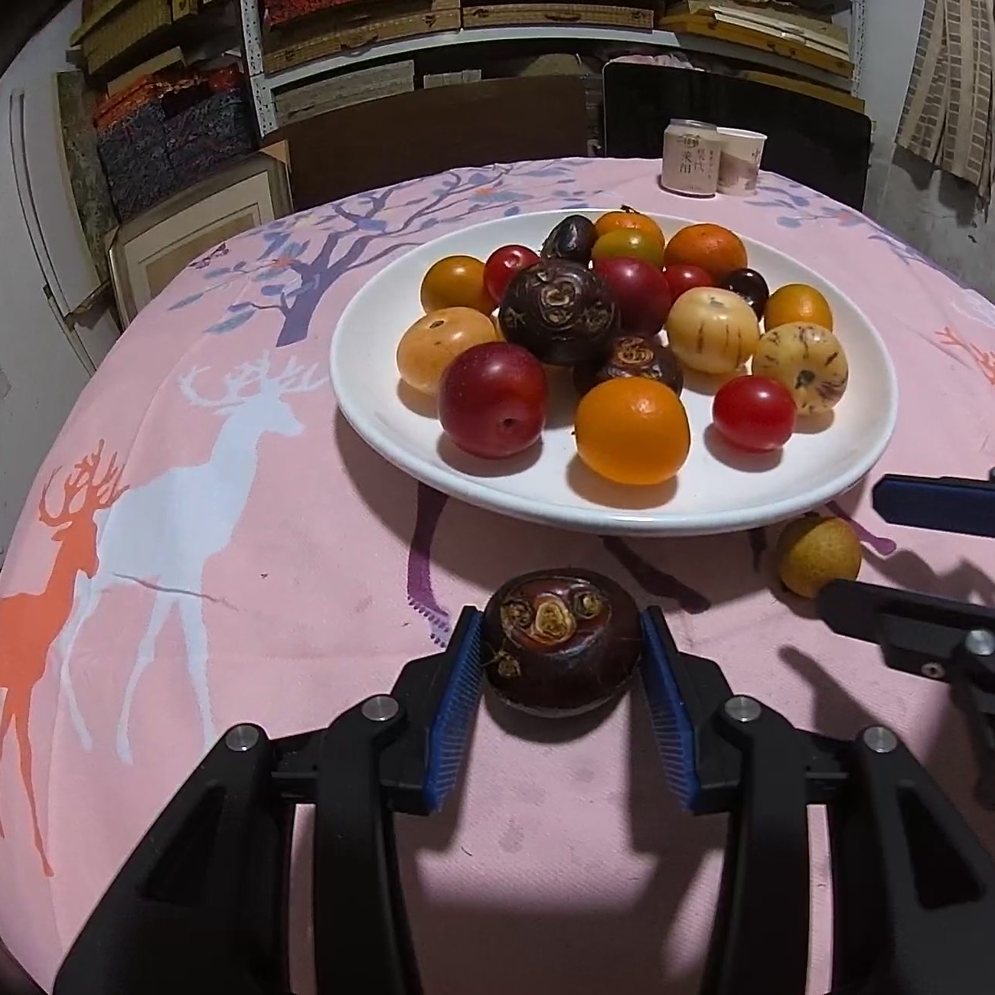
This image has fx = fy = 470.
Between the dark brown fruit @ column 564, row 637 and the white plate @ column 721, row 488, the one that comes first in depth is the dark brown fruit.
The dark brown fruit @ column 564, row 637 is roughly 3.8cm across.
